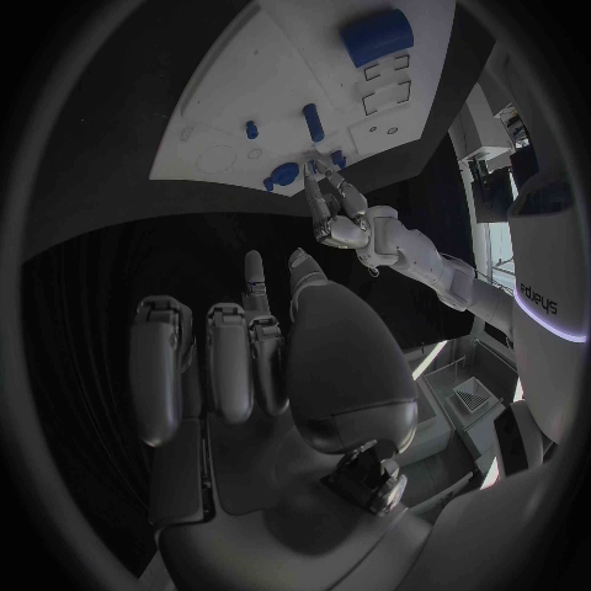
Input: In three-dimensional space, how far apart are the surface at <171, 172> and the surface at <325, 154> (metres)?
Output: 0.277
Input: How far into the scene is the surface at <205, 175>, counting from the camera (metres)?
Output: 0.226
Input: Is the surface at <156, 193> farther from the camera than the surface at <325, 154>, or is it the other way around?
Output: surface at <325, 154>
Input: What distance is the surface at <415, 318> from the camera at (metres)?
Output: 1.185
Input: The surface at <379, 122> closer than 0.1 meters to the lens?
Output: No.
Input: Depth ordering question: the surface at <381, 180> in front of the surface at <171, 172> relative to the camera?
Output: No.
Input: From the surface at <156, 193>, how far is the surface at <379, 122> (metres)?
Output: 0.387
